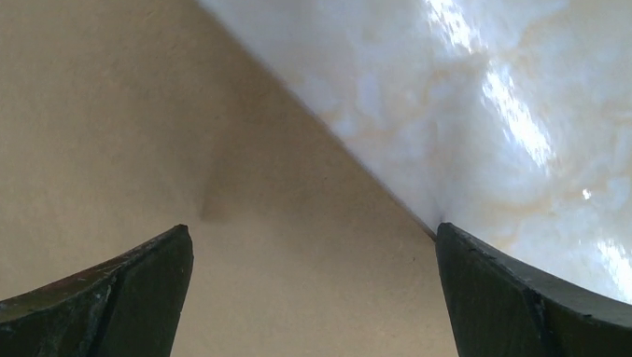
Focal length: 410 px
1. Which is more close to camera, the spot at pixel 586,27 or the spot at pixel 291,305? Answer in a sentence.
Weighing the spot at pixel 586,27 against the spot at pixel 291,305 for camera distance, the nearer is the spot at pixel 586,27.
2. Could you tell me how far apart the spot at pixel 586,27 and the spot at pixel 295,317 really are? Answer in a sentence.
The distance separating the spot at pixel 586,27 and the spot at pixel 295,317 is roughly 15.1 centimeters.
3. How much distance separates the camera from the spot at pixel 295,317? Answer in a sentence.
From the viewpoint of this photo, the spot at pixel 295,317 is 17.7 centimeters away.
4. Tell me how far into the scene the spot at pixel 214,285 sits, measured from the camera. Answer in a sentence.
The depth at the spot at pixel 214,285 is 17.5 centimeters.
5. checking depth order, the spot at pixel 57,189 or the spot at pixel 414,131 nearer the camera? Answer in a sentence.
Of the spot at pixel 414,131 and the spot at pixel 57,189, the one nearer the lens is the spot at pixel 414,131.
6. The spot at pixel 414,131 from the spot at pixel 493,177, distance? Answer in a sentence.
The actual distance between the spot at pixel 414,131 and the spot at pixel 493,177 is close to 3.3 centimeters.
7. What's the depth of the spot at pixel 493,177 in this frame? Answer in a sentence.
From the lens, the spot at pixel 493,177 is about 14.0 centimeters away.
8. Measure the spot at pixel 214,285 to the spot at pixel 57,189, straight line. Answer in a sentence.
The spot at pixel 214,285 and the spot at pixel 57,189 sit about 7.5 centimeters from each other.
